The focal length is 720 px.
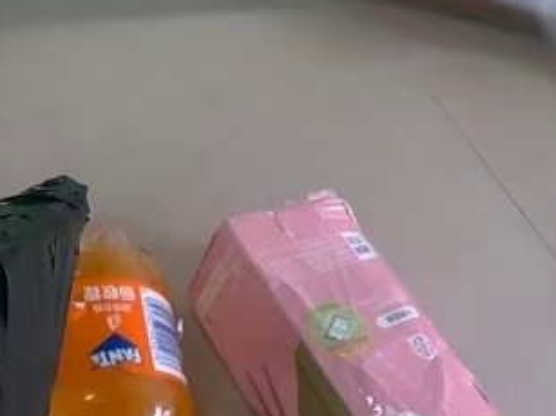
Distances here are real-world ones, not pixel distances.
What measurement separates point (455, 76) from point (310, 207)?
0.235 metres

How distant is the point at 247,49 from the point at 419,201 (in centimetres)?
13.7

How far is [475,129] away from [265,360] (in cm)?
24.5

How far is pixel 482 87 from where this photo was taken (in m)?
0.472

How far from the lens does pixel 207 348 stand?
0.284 meters

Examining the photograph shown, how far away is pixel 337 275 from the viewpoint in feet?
0.844

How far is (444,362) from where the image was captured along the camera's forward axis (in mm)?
244

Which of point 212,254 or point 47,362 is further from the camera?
point 212,254

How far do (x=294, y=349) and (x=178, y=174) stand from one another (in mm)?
132

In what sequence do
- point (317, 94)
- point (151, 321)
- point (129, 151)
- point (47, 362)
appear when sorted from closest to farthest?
point (47, 362) → point (151, 321) → point (129, 151) → point (317, 94)

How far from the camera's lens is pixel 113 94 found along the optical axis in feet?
1.199

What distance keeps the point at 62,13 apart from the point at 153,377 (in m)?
0.258

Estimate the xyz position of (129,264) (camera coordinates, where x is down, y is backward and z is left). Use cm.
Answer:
(1.9, -24.0, 5.0)

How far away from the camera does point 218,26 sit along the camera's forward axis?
43.1 cm

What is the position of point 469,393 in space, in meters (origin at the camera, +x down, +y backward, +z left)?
(0.060, -0.238, -0.062)

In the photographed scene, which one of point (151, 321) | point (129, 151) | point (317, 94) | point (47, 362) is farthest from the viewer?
point (317, 94)

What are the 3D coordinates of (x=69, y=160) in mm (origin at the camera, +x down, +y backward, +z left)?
(-22, -329, 97)

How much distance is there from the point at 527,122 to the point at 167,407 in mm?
336

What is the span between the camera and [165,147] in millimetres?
353

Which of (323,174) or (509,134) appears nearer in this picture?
(323,174)

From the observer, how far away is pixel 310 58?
43.7 centimetres

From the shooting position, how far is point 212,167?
35.2 cm
